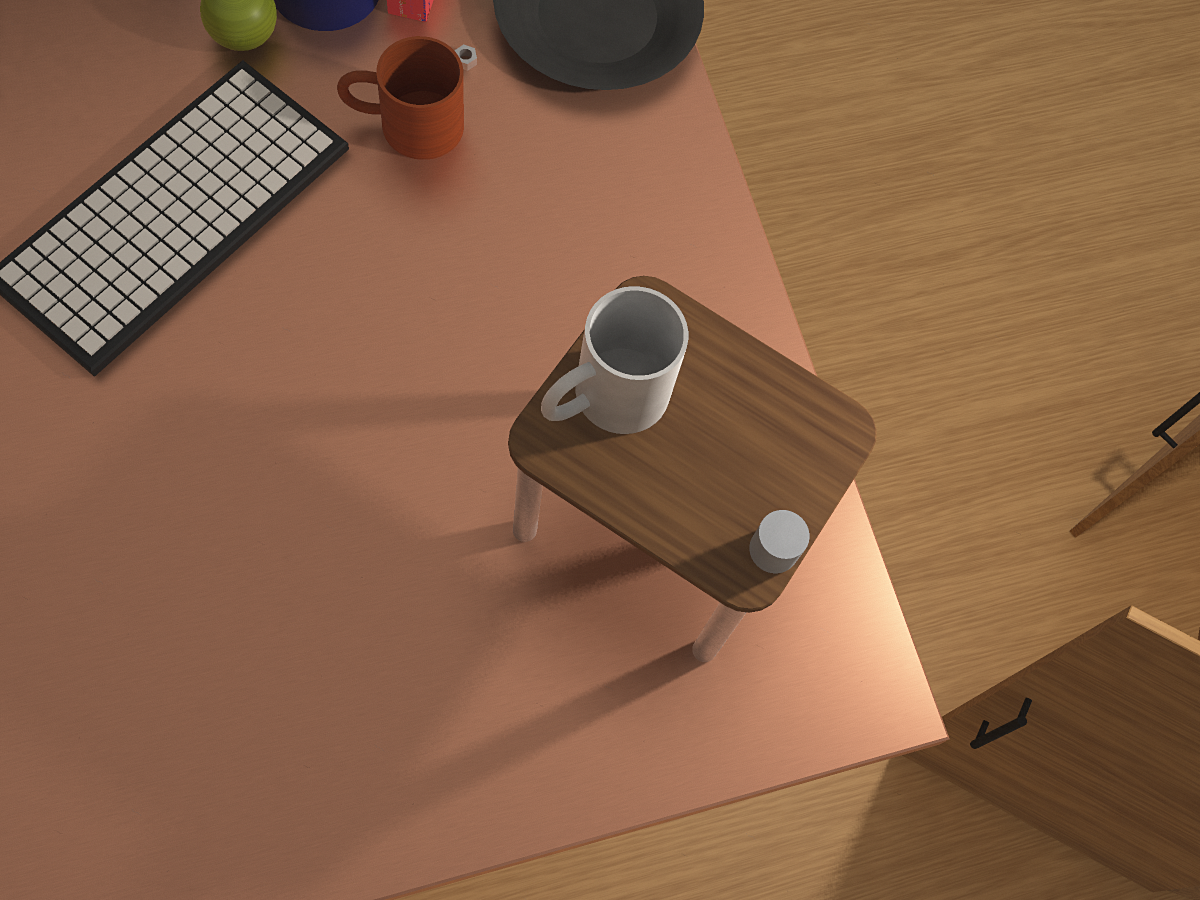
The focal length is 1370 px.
Input: Say which is nearer to the lens: point (664, 549) or the keyboard located at (167, 216).
Output: Point (664, 549).
Input: Along the viewing direction, how far away is the cylinder located at (779, 541) in meters?
Output: 0.90 m.
Input: What's the z-distance of point (366, 588) from the camera in meters?
Output: 1.09 m.
Input: What's the distance from my viewpoint to the mug located at (416, 83) in meters?
Output: 1.25 m.
